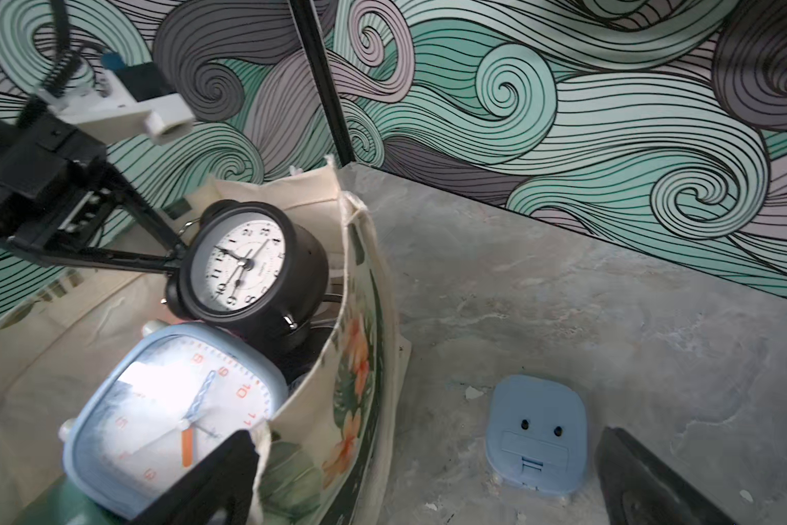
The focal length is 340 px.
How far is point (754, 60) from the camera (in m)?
0.36
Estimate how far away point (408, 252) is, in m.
0.59
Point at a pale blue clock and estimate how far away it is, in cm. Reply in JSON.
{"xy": [537, 432], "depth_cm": 32.4}
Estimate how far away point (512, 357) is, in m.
0.42
